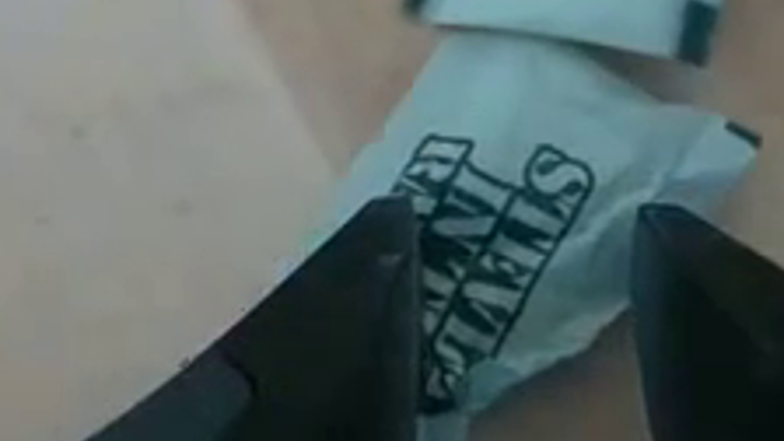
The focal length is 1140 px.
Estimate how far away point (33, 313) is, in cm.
10.5
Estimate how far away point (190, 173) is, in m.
0.111
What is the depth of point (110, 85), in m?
0.114
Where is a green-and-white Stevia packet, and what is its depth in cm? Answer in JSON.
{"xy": [526, 148], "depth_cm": 11.0}
